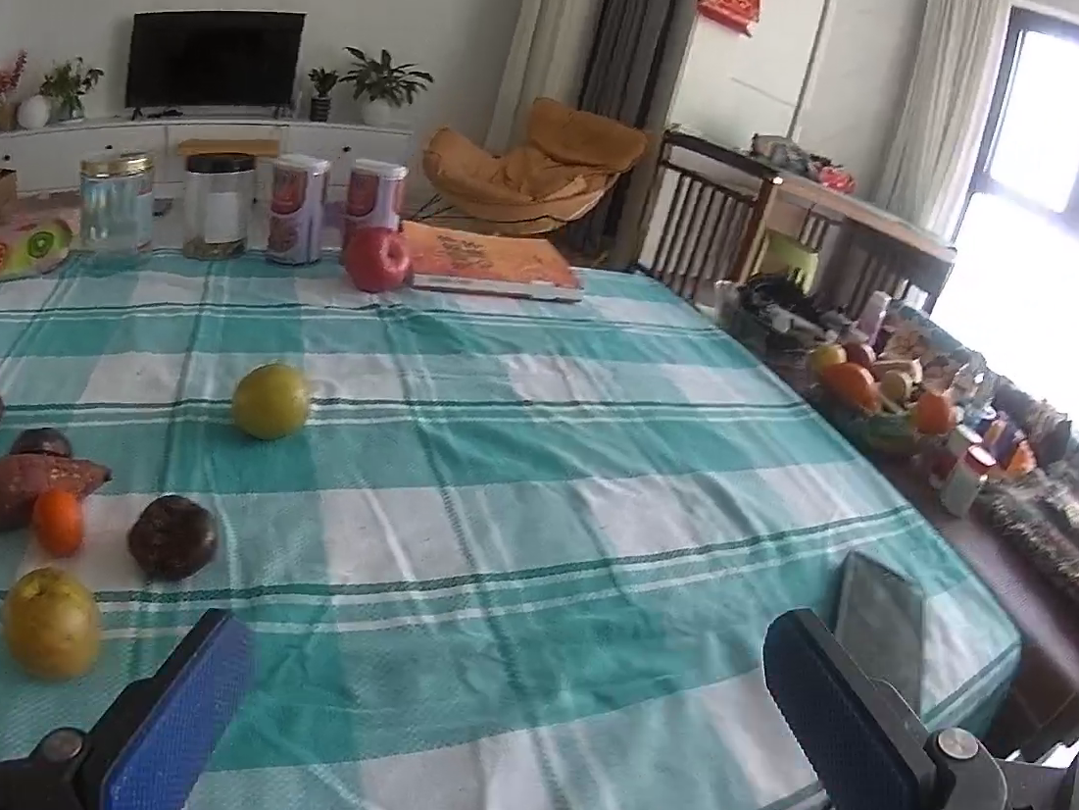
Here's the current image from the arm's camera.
**Given the small orange near (58, 510), is the red apple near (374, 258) left or right of it in the image? Format: JSON**
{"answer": "right"}

**Is the red apple wider than 1 inch across? Format: JSON**
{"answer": true}

**From the small orange near (58, 510), is the red apple down or up in the frame? Format: JSON**
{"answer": "up"}

**Seen from the camera, does the small orange near (58, 510) have to move closer or farther to get over to the red apple? Format: JSON**
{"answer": "farther"}

